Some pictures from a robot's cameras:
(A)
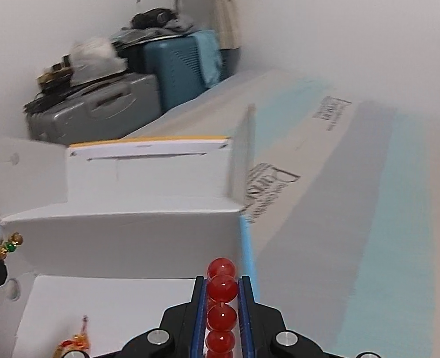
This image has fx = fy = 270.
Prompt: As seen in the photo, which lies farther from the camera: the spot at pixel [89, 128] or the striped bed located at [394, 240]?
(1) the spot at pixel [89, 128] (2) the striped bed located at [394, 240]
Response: (1) the spot at pixel [89, 128]

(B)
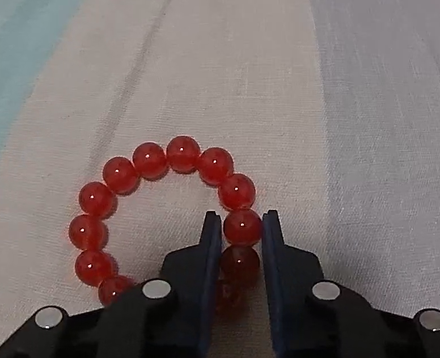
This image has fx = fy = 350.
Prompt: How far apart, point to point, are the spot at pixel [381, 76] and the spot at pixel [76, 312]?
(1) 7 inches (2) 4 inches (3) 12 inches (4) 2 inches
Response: (1) 7 inches

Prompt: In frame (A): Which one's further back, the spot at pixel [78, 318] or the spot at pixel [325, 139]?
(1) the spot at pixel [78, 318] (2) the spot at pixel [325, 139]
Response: (2) the spot at pixel [325, 139]

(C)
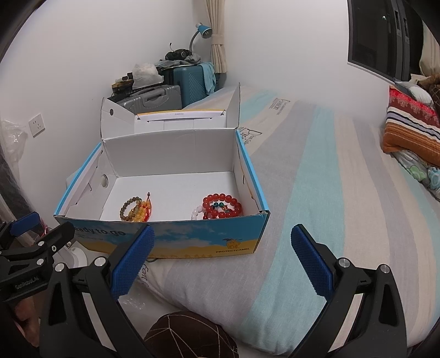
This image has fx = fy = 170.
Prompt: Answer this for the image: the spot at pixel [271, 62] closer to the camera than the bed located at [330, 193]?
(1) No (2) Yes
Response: (1) No

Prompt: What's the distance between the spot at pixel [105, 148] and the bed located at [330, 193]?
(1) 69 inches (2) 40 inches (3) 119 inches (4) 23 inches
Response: (4) 23 inches

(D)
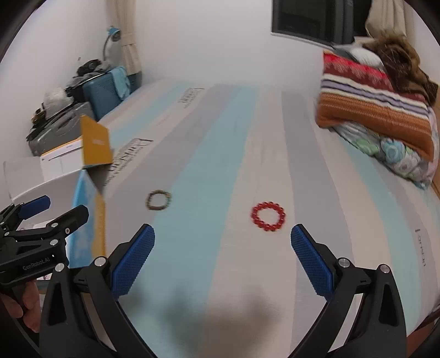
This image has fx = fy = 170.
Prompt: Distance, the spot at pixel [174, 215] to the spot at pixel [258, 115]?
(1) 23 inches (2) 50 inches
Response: (1) 23 inches

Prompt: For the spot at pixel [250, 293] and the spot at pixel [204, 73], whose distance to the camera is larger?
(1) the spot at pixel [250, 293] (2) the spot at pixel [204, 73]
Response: (2) the spot at pixel [204, 73]

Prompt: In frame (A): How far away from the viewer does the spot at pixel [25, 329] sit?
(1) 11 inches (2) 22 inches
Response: (1) 11 inches

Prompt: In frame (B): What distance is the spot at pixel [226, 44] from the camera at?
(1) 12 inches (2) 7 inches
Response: (2) 7 inches

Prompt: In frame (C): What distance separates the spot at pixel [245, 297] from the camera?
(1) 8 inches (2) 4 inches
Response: (1) 8 inches

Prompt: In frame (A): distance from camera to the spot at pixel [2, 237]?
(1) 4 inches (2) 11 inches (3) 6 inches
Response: (2) 11 inches

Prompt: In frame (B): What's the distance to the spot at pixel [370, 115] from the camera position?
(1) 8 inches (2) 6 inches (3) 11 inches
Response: (2) 6 inches

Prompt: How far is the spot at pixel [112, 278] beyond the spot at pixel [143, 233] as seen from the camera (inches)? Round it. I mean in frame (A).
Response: 2 inches

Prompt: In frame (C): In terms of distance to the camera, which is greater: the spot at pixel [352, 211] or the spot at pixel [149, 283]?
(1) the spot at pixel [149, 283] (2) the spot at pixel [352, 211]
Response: (2) the spot at pixel [352, 211]

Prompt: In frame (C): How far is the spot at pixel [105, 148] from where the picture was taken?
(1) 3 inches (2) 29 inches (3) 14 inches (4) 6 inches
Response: (3) 14 inches

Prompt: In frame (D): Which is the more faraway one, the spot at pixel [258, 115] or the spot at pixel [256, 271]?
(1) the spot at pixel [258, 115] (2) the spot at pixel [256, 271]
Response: (1) the spot at pixel [258, 115]

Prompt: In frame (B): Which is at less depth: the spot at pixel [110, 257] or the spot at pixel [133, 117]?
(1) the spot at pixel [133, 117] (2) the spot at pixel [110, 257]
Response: (2) the spot at pixel [110, 257]

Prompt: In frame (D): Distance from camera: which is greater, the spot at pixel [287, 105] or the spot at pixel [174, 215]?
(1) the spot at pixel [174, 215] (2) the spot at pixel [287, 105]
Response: (2) the spot at pixel [287, 105]

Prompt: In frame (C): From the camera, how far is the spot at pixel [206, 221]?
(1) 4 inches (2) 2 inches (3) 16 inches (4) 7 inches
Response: (4) 7 inches

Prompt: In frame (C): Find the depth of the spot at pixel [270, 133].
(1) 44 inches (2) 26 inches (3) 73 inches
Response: (2) 26 inches

